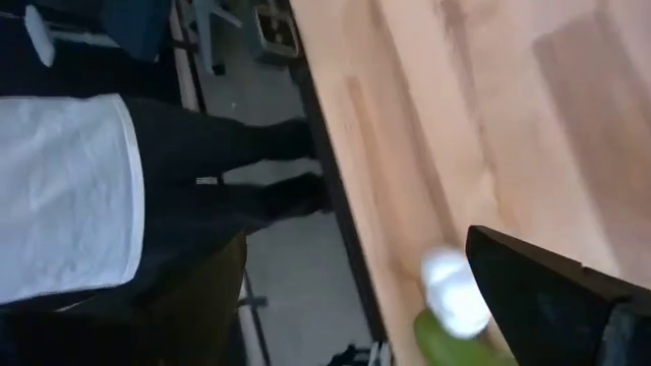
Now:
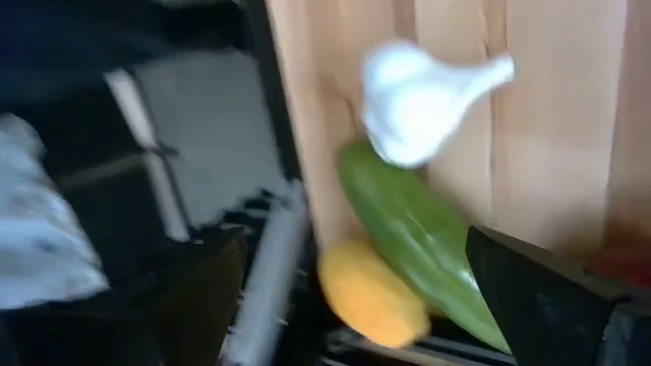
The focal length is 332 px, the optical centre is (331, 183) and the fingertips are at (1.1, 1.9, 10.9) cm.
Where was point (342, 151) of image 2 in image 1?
[416, 324]
